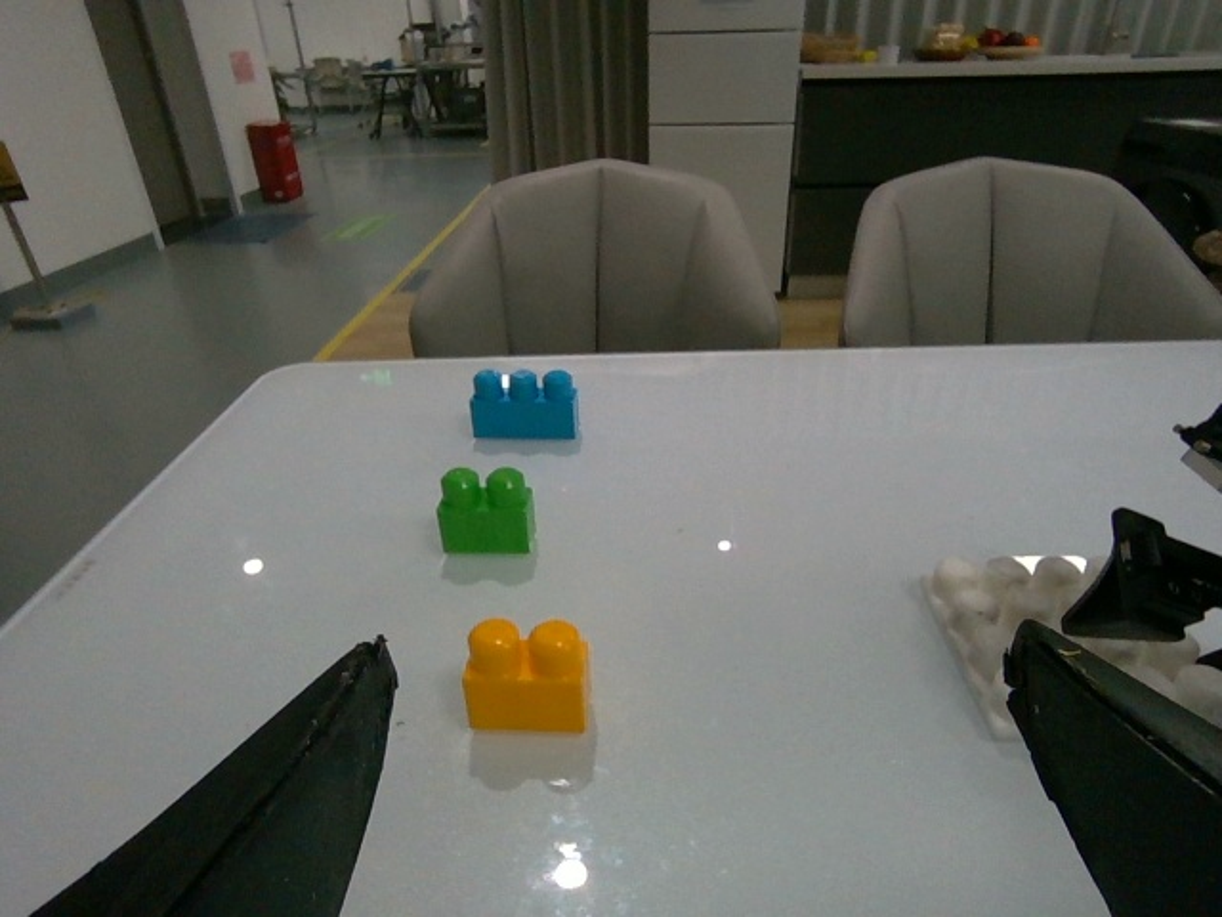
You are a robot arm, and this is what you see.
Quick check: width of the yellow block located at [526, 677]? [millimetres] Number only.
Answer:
65
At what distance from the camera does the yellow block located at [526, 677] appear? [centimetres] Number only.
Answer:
39.3
